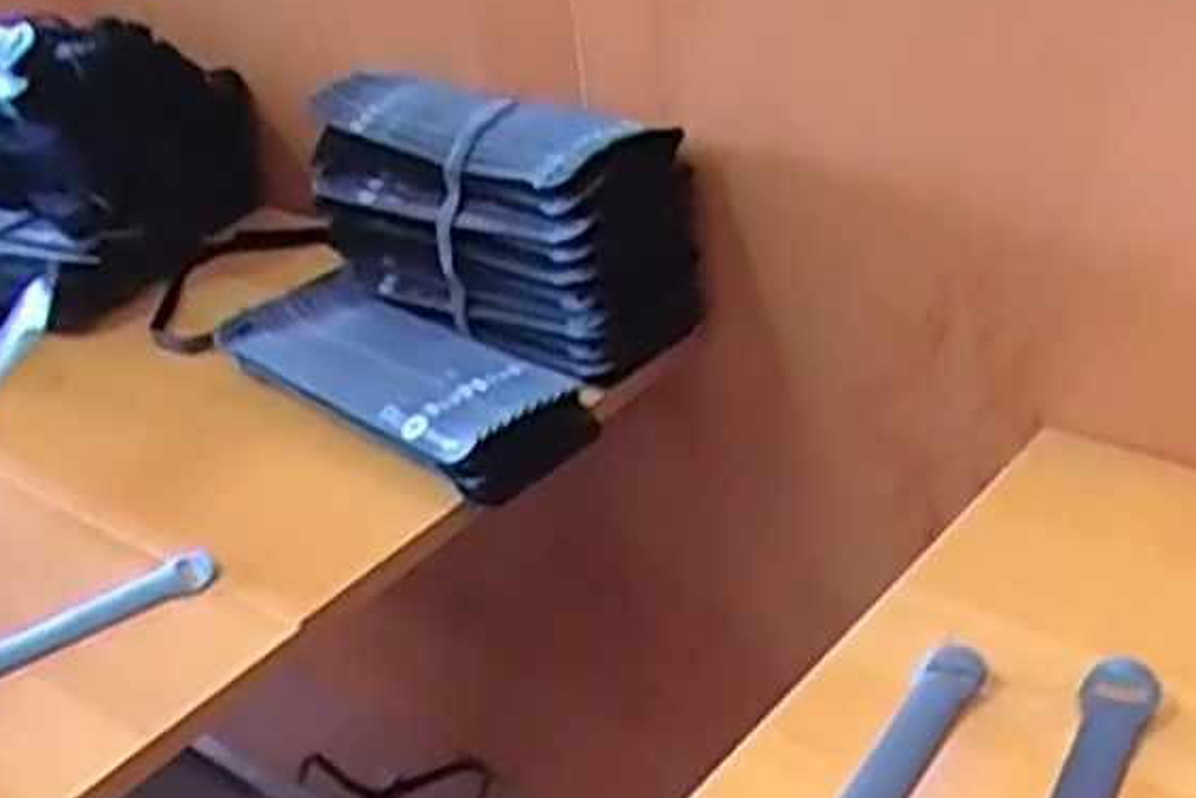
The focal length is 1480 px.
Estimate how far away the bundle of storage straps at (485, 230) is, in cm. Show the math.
Endpoints: (311, 189), (700, 263)
True size: about 21.2 cm
Size in pixels = sqrt((700 - 311)^2 + (263 - 189)^2) = 396 px
Distance from the camera = focal length * true size / size in pixels = 1480 * 21.2 / 396 = 79.2 cm
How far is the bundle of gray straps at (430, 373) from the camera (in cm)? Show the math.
Endpoints: (271, 299), (561, 465)
True size: about 17.2 cm
Size in pixels = sqrt((561 - 271)^2 + (465 - 299)^2) = 334 px
Distance from the camera = focal length * true size / size in pixels = 1480 * 17.2 / 334 = 76.2 cm
